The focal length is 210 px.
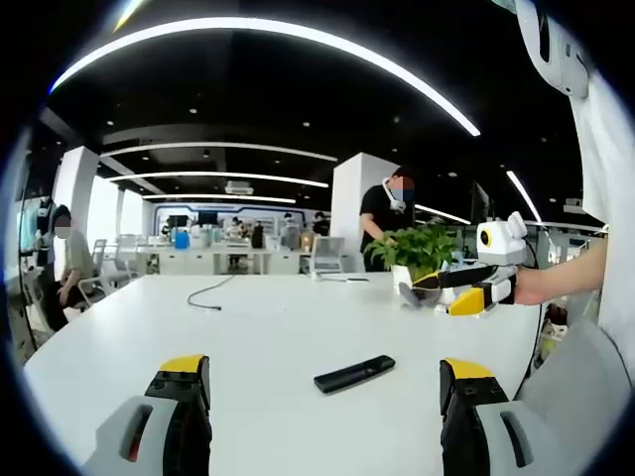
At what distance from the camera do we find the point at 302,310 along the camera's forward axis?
623 mm

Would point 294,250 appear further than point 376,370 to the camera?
Yes

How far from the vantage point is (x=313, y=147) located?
327.1cm

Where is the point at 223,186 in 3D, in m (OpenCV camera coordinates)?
(-2.676, -1.796, 4.658)

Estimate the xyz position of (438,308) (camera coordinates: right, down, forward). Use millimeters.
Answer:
(368, 173, 625)

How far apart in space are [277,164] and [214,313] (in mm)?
4192

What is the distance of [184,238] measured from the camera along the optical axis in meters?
2.566

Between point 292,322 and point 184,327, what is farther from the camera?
point 292,322

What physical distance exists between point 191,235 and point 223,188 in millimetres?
2485

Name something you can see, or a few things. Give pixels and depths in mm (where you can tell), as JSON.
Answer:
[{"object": "white pot", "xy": [405, 277]}, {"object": "green plant", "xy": [417, 248], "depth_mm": 740}, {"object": "dark cable", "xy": [203, 290]}, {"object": "white tabletop", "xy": [258, 327], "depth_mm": 474}, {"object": "black remote", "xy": [354, 373], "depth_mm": 299}]

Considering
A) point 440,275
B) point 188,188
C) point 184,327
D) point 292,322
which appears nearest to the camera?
point 440,275

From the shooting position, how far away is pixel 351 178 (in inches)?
131.52

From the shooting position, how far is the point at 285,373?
0.308 meters

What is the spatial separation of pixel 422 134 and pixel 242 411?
3355 millimetres

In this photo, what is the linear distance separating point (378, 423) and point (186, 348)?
1.209 ft

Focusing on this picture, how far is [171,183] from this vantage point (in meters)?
4.009

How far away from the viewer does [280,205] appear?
15.894 ft

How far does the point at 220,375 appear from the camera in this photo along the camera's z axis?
269 mm
